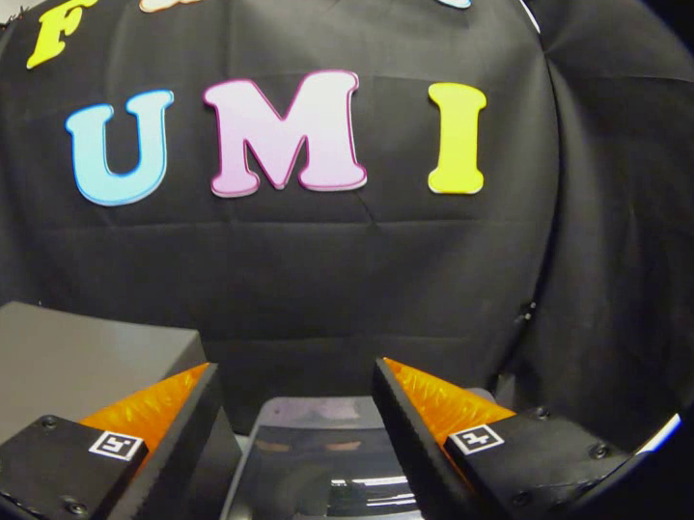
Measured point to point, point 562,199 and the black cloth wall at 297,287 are 0.762 meters apart.
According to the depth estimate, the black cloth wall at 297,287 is 0.726 meters from the camera.
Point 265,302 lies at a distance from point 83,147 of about 0.697 meters.
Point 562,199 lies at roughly 0.715 meters from the camera.
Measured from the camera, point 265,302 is 0.732 meters away.
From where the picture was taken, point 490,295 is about 0.786 meters away.
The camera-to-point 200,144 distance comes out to 0.612 meters.
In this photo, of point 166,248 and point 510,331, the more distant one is point 510,331.
